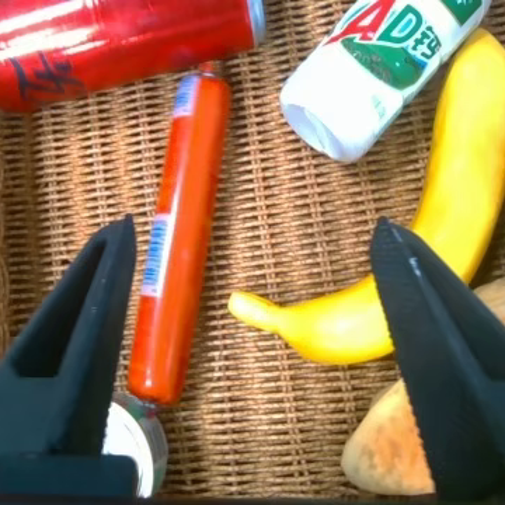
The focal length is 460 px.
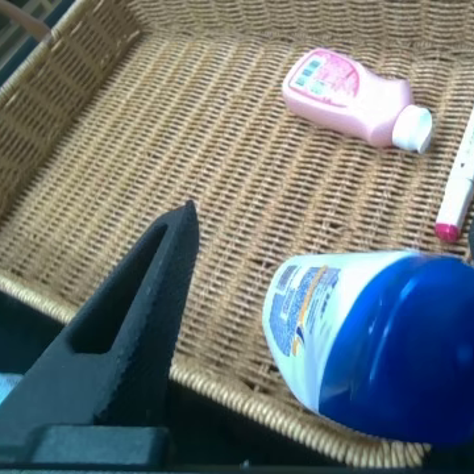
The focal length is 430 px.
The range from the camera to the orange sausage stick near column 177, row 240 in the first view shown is twenty-two centimetres.
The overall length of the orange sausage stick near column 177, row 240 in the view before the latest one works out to seventeen centimetres.
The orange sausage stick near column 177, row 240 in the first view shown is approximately three centimetres in width.
